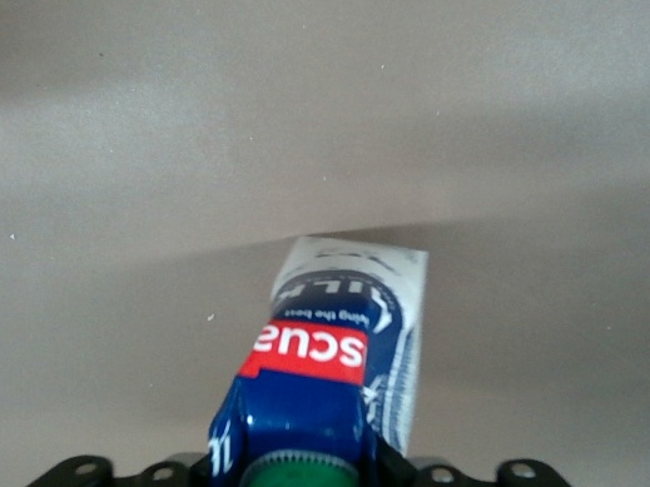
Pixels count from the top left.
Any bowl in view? nope
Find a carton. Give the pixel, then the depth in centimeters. <333, 349>, 13.4 centimetres
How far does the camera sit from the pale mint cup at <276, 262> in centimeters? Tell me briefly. I can't find the pale mint cup in this picture.
